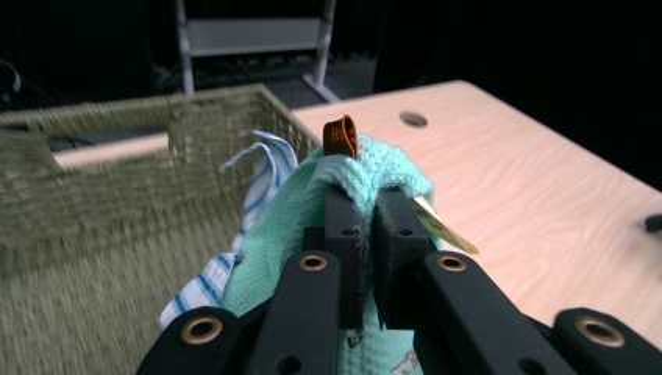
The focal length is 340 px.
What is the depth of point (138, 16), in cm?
110.4
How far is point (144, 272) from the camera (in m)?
0.277
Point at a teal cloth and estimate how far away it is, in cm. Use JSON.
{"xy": [383, 167], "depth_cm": 10.9}
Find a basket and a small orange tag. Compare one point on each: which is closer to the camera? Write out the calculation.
Basket: pixel (116, 227), depth: about 30.4 cm
Small orange tag: pixel (341, 144), depth: about 11.2 cm
Comparison: 11.2 < 30.4
Closer: small orange tag
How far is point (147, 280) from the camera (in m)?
0.273
